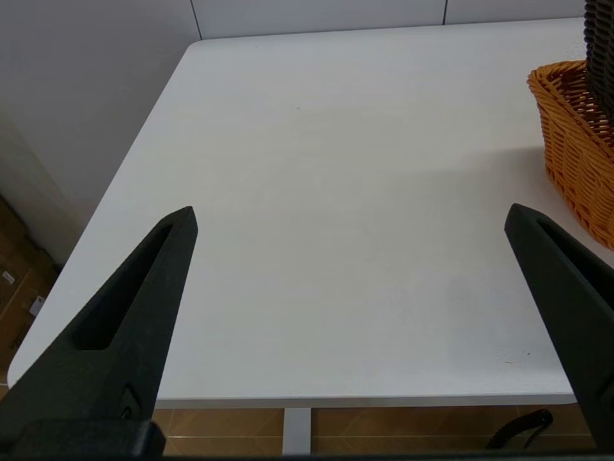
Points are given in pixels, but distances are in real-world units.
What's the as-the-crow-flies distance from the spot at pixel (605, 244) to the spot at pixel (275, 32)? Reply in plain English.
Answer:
Roughly 56.4 cm in a straight line.
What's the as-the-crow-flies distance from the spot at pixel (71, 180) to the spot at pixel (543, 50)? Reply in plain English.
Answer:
Roughly 90.5 cm in a straight line.
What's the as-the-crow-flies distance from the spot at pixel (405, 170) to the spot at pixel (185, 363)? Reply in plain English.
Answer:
Roughly 27.3 cm in a straight line.
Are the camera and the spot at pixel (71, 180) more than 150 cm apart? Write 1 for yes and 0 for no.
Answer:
0
